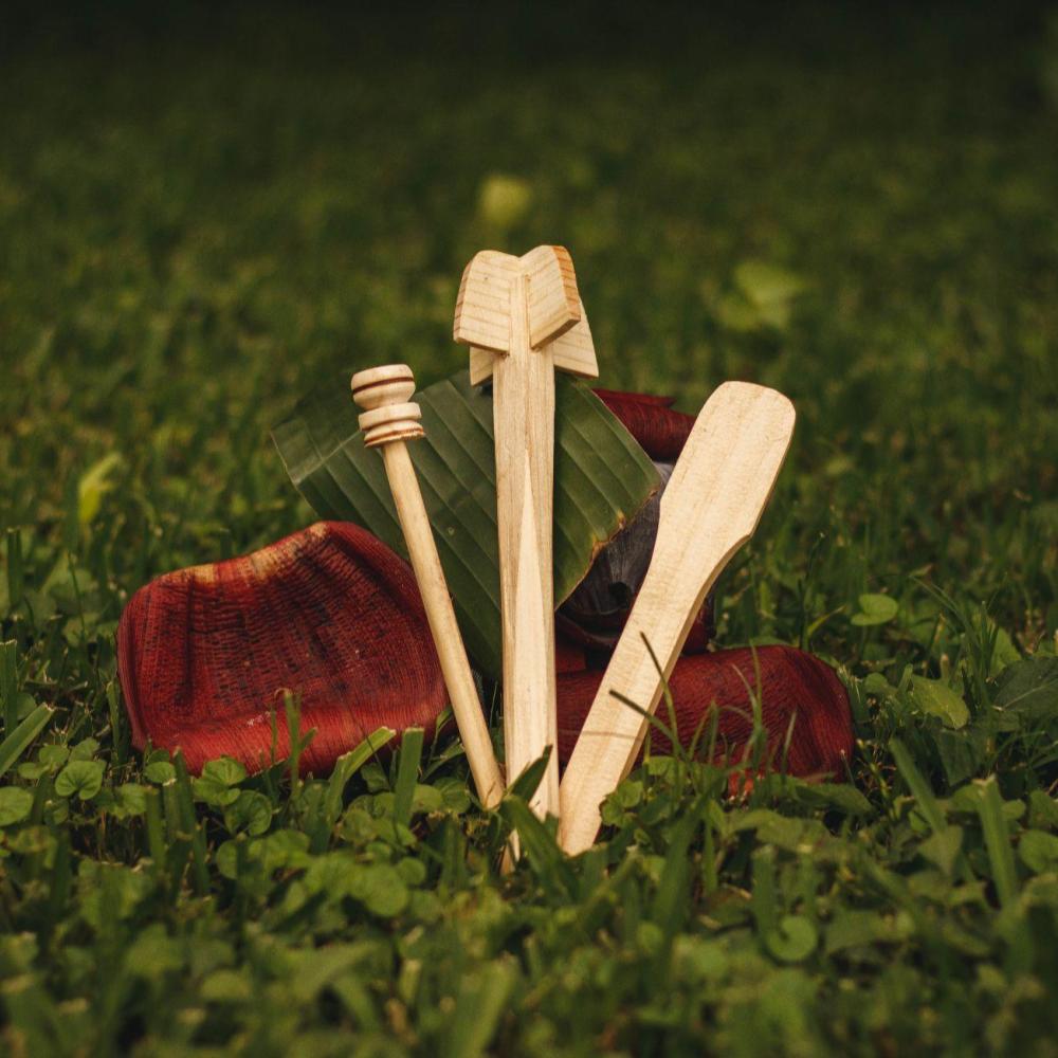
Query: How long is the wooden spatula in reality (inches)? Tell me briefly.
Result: Estimated 7.9 in.
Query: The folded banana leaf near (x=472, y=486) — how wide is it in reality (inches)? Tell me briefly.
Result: Something like 6.1 in.
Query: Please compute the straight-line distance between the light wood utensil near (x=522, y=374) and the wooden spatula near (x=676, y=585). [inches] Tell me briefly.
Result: Estimated: 4.2 in.
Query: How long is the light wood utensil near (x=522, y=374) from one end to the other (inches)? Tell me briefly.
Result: Roughly 8.8 in at its longest.
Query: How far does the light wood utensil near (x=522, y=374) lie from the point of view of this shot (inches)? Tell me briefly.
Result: 28.5 in from the camera.
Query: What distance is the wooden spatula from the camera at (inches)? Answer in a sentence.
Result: It's 28.2 in away.
